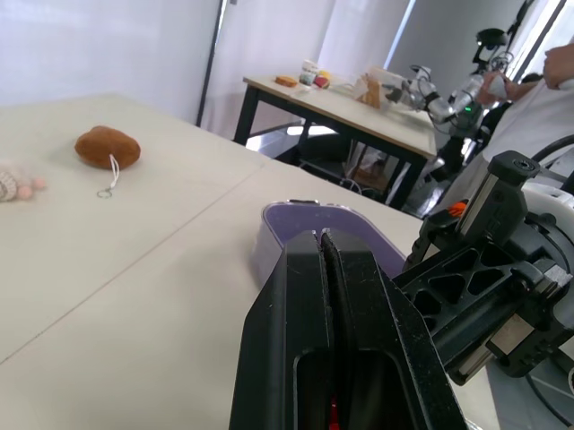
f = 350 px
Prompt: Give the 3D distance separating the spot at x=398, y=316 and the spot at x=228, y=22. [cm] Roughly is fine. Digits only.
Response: 137

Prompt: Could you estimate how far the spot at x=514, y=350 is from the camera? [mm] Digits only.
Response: 119

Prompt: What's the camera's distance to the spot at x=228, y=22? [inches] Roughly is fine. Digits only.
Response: 48

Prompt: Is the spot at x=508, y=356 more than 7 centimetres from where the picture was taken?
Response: yep

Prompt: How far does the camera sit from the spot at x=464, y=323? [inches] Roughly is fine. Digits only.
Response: 4

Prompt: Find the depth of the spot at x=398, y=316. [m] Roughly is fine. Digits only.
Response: 0.06

